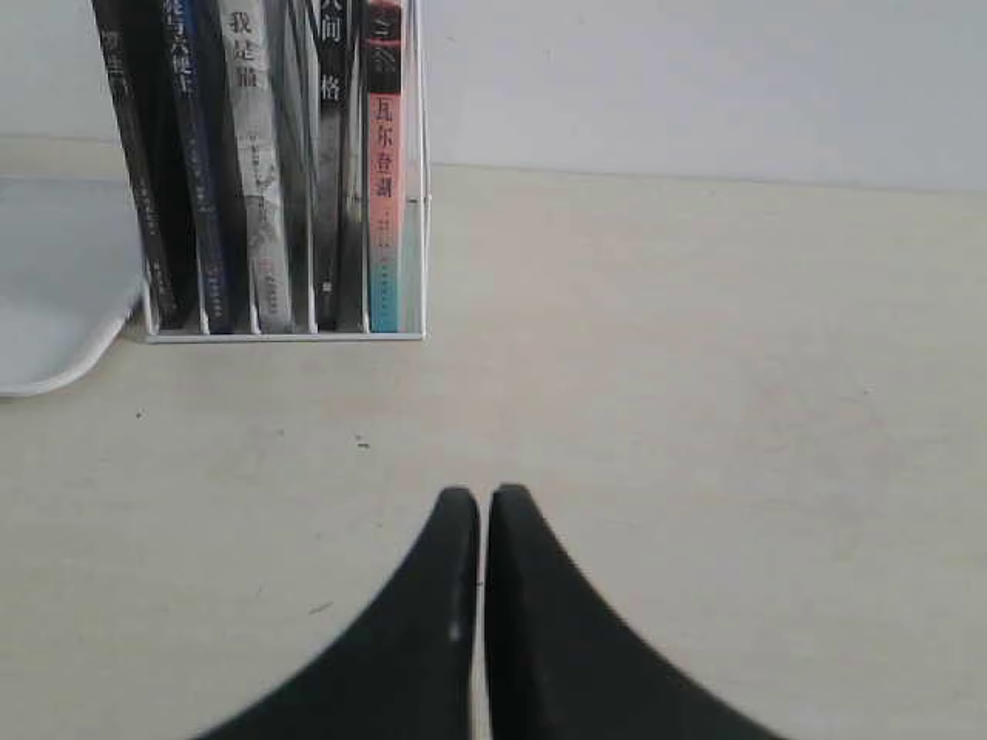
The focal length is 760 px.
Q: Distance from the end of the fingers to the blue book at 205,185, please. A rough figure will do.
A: About 0.34 m.
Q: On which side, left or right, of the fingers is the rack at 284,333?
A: I'd say left.
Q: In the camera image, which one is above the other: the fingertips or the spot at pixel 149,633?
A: The fingertips appear above the spot at pixel 149,633 in the camera image.
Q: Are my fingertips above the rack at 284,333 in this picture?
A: No.
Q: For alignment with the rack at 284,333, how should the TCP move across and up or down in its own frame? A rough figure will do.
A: Go 0.12 m left and 0.08 m down.
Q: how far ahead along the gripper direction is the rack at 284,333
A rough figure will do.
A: 0.33 m or so.
